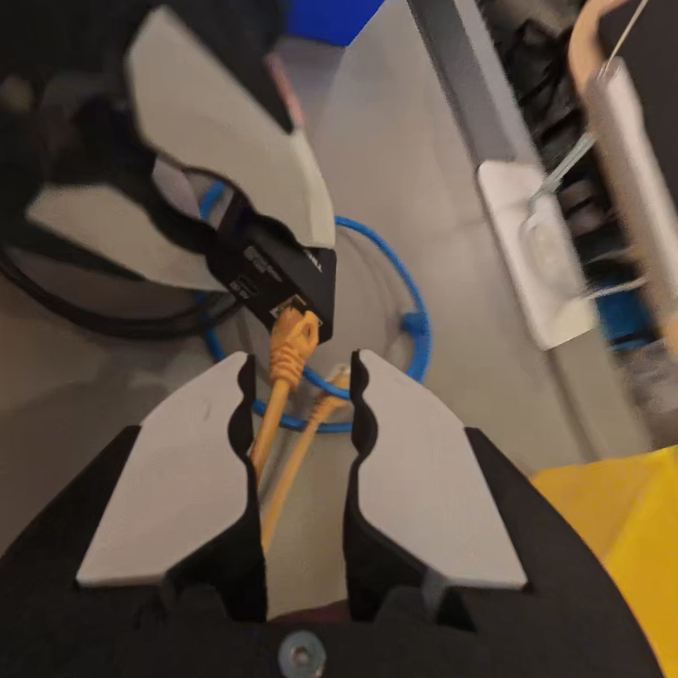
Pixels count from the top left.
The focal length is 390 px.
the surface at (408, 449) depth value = 9 centimetres.
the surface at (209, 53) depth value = 9 centimetres.
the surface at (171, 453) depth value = 8 centimetres.
